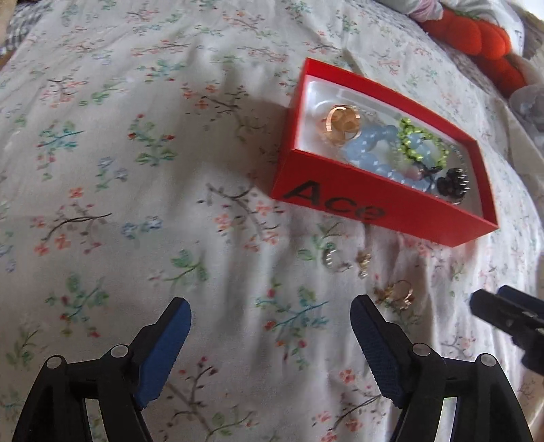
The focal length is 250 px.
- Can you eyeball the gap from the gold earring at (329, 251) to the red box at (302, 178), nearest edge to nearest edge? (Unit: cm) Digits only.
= 2.2
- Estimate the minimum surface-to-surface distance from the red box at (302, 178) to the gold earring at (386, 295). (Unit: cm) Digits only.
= 3.6
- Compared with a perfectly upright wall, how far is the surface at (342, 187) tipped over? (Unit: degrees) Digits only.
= 2
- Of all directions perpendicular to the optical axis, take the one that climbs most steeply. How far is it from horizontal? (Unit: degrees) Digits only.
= 26
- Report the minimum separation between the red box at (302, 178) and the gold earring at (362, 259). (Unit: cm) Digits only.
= 2.0
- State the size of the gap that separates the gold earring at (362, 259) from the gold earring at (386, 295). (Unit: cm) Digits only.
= 1.2
